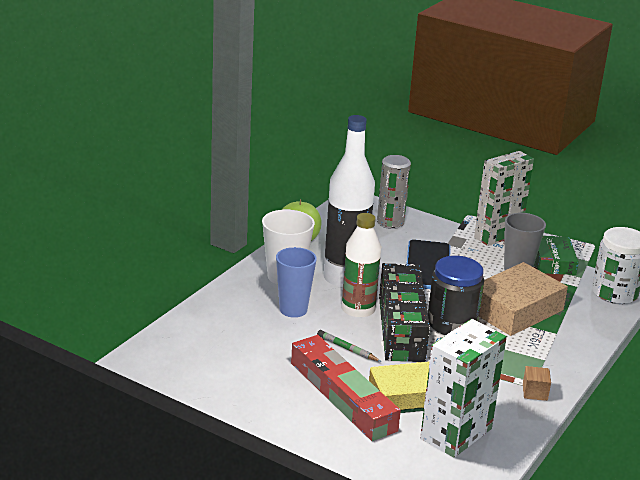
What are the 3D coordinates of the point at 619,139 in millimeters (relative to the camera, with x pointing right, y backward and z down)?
(1086, -4352, -365)

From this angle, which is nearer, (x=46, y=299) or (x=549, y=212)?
(x=46, y=299)

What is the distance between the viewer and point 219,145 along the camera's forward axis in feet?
10.960

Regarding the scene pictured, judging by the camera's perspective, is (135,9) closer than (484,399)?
No

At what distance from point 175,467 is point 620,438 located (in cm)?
188.4

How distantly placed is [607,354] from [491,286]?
0.718 ft

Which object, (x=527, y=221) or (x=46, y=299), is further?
(x=46, y=299)

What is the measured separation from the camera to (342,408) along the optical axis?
176.4 cm

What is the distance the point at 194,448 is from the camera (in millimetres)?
1143

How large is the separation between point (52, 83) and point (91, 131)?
1.514 feet

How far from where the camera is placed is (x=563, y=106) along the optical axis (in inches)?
161.79

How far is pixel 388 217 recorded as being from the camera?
2253 mm

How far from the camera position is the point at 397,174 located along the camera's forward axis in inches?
86.92

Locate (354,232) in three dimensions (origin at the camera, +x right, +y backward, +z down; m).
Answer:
(0.056, -1.948, -0.012)

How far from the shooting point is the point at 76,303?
10.514 ft

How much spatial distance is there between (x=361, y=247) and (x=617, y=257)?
17.63 inches

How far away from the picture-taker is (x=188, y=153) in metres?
4.045
